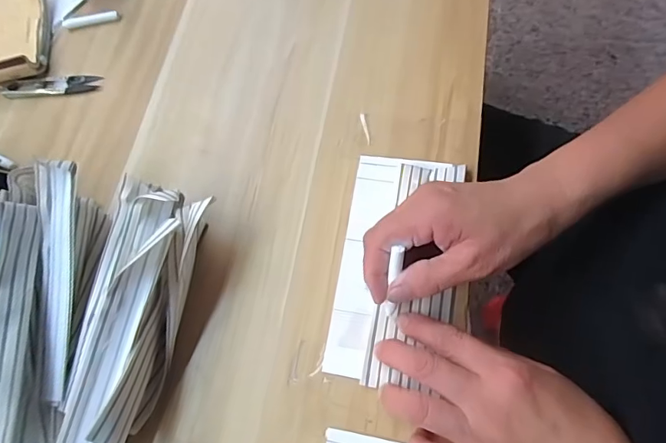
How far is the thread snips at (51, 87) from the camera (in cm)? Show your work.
Endpoints: (0, 90), (102, 82)
Actual size ~ 10.1 cm
Apparent size = sqrt((102 - 0)**2 + (90 - 82)**2) = 102 px
Focal length ~ 470 px
Distance = focal length * actual size / apparent size = 470 * 10.1 / 102 = 46.5 cm
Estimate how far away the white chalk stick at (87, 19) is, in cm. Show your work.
Endpoints: (60, 25), (120, 14)
Actual size ~ 6.3 cm
Apparent size = sqrt((120 - 60)**2 + (25 - 14)**2) = 61 px
Distance = focal length * actual size / apparent size = 470 * 6.3 / 61 = 48.5 cm
